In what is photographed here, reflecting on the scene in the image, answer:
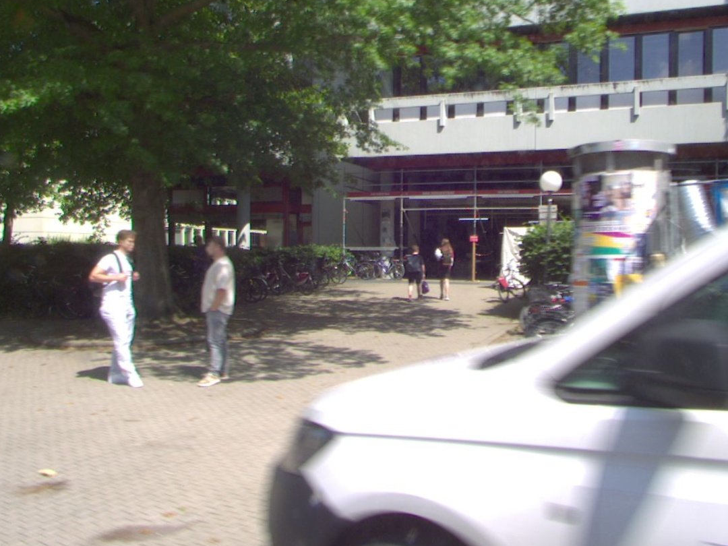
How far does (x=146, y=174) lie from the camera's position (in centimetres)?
1213

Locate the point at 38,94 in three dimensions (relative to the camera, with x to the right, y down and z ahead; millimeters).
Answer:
(-4142, -2210, 8766)

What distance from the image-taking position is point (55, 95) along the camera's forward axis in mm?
10022

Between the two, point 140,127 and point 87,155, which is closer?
point 140,127

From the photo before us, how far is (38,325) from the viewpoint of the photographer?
13.7m

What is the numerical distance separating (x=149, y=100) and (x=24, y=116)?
2.04m

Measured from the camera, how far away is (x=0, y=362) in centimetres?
950

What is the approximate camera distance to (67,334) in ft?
37.2

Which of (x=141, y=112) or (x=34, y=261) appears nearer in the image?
(x=141, y=112)

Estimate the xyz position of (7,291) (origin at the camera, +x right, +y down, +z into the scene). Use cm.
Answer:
(-867, 42, 1692)

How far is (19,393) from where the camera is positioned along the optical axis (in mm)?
7558

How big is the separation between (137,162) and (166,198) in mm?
1176

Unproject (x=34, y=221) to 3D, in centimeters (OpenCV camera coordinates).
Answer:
(-2797, -430, 5887)

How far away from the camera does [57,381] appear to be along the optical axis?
814 centimetres

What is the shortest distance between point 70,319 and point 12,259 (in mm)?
2756

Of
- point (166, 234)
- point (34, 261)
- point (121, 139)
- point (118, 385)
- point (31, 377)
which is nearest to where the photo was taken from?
point (118, 385)

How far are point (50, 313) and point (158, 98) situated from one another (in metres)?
7.62

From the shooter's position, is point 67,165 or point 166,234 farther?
point 166,234

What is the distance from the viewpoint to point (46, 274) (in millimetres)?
18796

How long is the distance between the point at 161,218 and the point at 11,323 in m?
4.26

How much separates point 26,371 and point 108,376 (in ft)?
3.88

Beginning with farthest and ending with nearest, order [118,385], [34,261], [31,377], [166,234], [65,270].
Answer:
[34,261], [65,270], [166,234], [31,377], [118,385]

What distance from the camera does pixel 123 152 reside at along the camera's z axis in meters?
11.7
